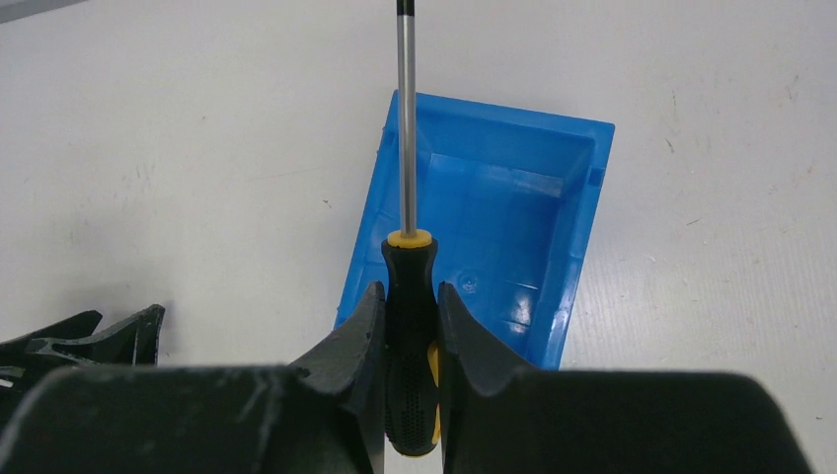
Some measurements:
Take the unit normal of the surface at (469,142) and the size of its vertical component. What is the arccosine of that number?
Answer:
88°.
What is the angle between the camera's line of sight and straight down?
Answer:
13°.
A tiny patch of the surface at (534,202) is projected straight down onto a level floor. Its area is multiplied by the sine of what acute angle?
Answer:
89°.
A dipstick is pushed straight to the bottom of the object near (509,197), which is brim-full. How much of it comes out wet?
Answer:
110 mm.
